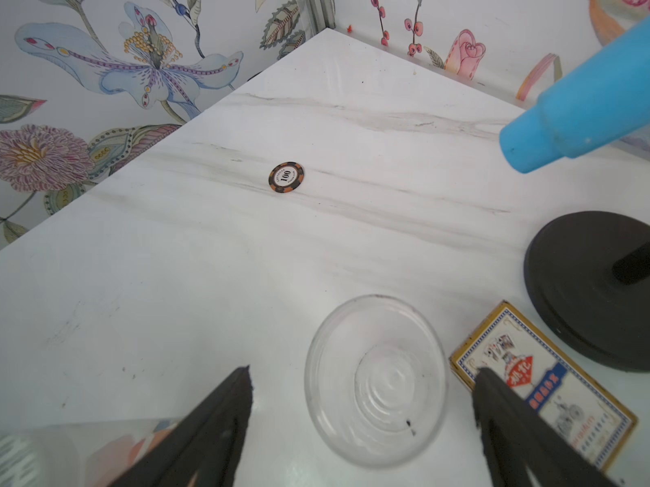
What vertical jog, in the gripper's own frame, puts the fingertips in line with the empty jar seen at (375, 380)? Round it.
down by 0.09 m
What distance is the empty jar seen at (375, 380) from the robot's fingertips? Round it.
about 0.11 m
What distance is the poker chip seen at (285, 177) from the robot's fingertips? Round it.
about 0.26 m
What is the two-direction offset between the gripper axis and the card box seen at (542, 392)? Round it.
right by 0.11 m, down by 0.07 m
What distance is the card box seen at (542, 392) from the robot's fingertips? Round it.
about 0.14 m
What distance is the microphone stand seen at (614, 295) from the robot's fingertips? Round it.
about 0.20 m
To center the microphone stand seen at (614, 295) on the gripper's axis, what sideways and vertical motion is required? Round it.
right by 0.17 m, down by 0.03 m
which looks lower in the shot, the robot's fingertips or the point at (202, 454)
the point at (202, 454)
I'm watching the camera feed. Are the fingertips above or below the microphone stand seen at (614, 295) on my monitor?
below
